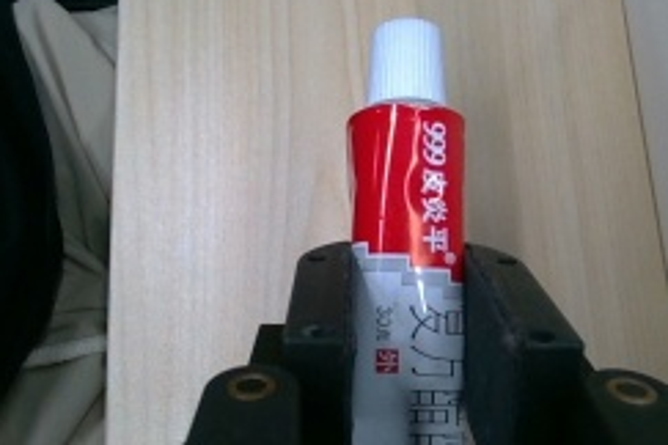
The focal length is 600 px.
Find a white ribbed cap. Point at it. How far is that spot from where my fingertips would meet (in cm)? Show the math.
Where the fingertips would meet: at (393, 282), depth ≈ 11.2 cm
White ribbed cap: at (405, 48), depth ≈ 12.1 cm
Forward = object depth - fingertip depth = 12.1 - 11.2 = 0.9 cm
Right of the fingertips ≈ 0.3 cm
Down from the fingertips ≈ -4.7 cm
Distance = sqrt(forward^2 + right^2 + down^2) = sqrt(0.9^2 + 0.3^2 + (-4.7)^2) = 4.8 cm
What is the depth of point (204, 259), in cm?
18.9
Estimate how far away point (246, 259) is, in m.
0.189
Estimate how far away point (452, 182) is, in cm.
10.9
